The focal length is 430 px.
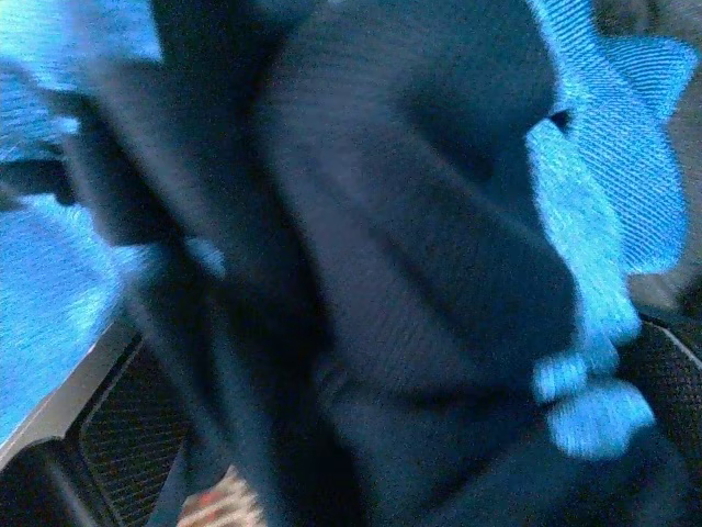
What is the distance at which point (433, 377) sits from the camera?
7.3 centimetres

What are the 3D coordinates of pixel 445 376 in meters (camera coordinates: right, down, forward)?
(0.016, 0.018, 0.073)

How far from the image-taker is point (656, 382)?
7.8 cm

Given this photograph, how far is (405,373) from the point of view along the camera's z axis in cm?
7.4

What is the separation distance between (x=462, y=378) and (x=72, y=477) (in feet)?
0.202

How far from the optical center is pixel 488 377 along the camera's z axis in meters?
0.073

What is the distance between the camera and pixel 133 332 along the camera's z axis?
82 mm

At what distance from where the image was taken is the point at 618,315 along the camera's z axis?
0.268 ft

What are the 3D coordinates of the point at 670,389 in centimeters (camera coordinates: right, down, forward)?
(5.7, 2.2, 7.5)

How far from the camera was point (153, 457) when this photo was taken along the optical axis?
0.257 feet

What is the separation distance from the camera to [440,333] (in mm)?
72

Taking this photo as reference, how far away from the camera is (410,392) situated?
7.4cm

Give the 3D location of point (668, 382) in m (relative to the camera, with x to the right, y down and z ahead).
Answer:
(0.057, 0.021, 0.076)
